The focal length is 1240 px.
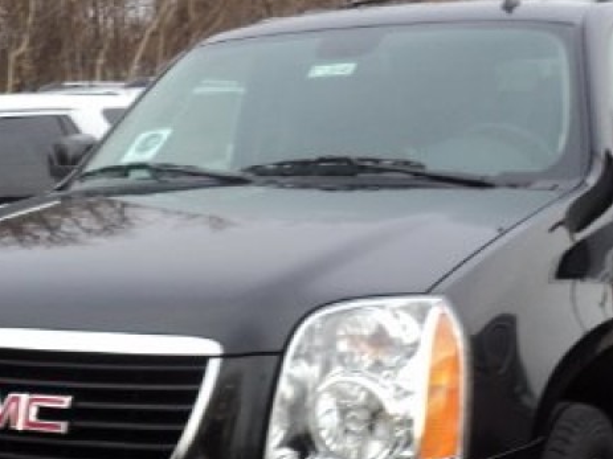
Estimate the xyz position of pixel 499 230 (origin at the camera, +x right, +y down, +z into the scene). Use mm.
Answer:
(459, 4, 2972)

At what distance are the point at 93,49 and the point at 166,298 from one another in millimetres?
21424

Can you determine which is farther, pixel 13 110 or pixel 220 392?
pixel 13 110

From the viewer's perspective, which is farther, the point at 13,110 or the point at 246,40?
the point at 13,110

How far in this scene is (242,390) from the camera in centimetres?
250

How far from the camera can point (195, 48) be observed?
4599mm

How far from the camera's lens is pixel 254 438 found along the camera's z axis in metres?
2.47

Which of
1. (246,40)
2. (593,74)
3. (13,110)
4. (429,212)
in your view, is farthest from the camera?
(13,110)

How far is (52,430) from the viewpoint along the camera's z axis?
2.58 metres

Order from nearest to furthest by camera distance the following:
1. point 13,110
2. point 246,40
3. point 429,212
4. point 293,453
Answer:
point 293,453 → point 429,212 → point 246,40 → point 13,110

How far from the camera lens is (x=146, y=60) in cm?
2479

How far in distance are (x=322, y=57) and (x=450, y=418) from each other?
188 centimetres

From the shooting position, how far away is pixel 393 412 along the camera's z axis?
2.49 metres

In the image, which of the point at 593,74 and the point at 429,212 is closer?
the point at 429,212

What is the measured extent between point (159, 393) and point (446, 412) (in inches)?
23.2

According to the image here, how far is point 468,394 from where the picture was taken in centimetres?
255

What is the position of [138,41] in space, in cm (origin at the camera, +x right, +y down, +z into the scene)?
(-327, -364, 2457)

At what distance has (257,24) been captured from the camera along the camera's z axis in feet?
15.6

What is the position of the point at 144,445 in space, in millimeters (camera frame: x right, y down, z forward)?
(-331, 442, 2523)

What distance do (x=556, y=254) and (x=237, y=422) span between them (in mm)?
998

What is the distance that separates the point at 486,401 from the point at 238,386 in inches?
20.5

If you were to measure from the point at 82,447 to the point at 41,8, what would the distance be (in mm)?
20427

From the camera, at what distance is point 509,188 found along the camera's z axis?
3.38m
